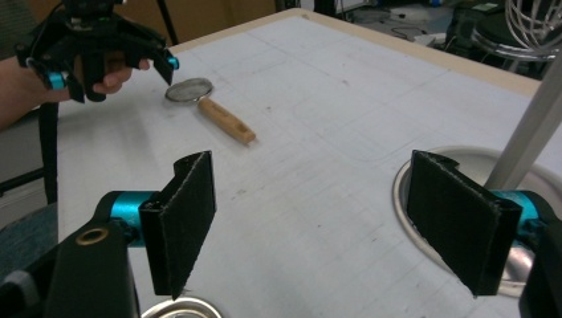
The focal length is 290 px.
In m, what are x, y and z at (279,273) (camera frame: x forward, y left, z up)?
(0.215, 0.002, -0.086)

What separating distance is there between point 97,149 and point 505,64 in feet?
4.342

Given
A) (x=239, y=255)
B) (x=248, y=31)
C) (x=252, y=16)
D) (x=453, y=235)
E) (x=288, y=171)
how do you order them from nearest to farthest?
(x=453, y=235) → (x=239, y=255) → (x=288, y=171) → (x=248, y=31) → (x=252, y=16)

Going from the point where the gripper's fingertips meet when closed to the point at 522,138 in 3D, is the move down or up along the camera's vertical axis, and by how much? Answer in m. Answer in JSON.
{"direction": "up", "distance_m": 0.019}

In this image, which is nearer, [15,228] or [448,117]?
[448,117]

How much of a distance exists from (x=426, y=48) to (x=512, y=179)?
1.243ft

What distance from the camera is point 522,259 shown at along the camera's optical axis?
0.194 metres

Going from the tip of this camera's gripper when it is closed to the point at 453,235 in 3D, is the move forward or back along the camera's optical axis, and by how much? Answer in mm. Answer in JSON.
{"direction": "back", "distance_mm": 33}

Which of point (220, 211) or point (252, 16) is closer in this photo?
point (220, 211)

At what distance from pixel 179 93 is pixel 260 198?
9.44 inches

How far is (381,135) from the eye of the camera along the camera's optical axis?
0.318 metres

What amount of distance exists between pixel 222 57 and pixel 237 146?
0.272m

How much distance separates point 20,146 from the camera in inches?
62.59

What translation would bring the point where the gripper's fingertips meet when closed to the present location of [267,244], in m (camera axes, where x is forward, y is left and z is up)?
(0.122, 0.020, -0.063)

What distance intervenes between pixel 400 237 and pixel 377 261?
2.9 cm

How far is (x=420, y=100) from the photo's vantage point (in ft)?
1.181

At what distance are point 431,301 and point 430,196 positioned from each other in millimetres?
137

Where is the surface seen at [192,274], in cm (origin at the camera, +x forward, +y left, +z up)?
(22.2, 6.8, -9.0)

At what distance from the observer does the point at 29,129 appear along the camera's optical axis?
1727mm

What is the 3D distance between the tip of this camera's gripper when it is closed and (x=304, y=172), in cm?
17.8

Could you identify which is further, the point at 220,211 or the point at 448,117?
the point at 448,117

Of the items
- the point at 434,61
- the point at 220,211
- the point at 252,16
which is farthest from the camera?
the point at 252,16

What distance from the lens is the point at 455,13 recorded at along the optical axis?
1470 mm

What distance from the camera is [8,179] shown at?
4.497ft

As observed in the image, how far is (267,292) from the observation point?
20.5cm

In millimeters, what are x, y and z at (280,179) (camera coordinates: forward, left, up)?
(287, 1, -21)

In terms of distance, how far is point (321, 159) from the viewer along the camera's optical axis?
30.0cm
